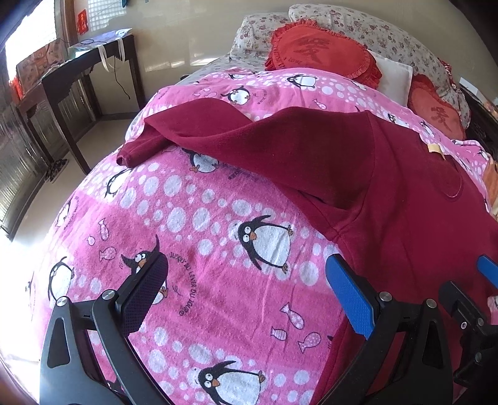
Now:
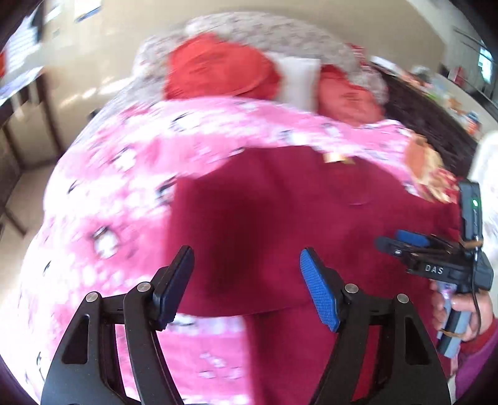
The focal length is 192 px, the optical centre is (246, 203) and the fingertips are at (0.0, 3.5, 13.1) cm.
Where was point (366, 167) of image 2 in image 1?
[458, 168]
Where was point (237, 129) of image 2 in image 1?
[352, 98]
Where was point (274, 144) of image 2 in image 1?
[386, 119]
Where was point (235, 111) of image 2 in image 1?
[349, 84]
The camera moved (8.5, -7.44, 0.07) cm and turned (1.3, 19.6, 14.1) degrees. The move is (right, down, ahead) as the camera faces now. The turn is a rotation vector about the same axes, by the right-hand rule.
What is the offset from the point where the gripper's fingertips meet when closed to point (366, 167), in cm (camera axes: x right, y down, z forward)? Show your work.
In image 1: (458, 168)
Lens distortion: too large to triangulate
Depth ~ 27.3 cm
Right of the camera ~ 20.1 cm
Down from the camera ~ -6.1 cm
From the fingertips = (right, down, depth) - fingertips = (20.1, -6.1, 27.3) - (0.0, 3.5, 13.1) = (20.1, -9.6, 14.2) cm
Between the fingers? no
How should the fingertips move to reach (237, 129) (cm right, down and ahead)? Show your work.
In image 1: (352, 98)
Lens distortion: too large to triangulate
Depth ~ 28.1 cm
Right of the camera ~ -1.5 cm
Down from the camera ~ -11.4 cm
From the fingertips = (right, down, depth) - fingertips = (-1.5, -11.4, 28.1) - (0.0, 3.5, 13.1) = (-1.5, -14.9, 15.0) cm
Between the fingers? no
